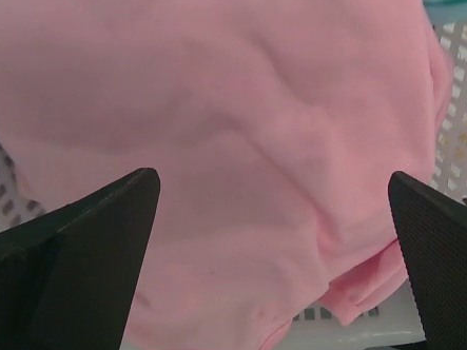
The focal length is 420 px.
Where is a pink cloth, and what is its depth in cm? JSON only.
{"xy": [220, 31], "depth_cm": 16.2}
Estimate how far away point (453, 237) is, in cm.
9.4
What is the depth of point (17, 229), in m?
0.090
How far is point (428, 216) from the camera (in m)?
0.109
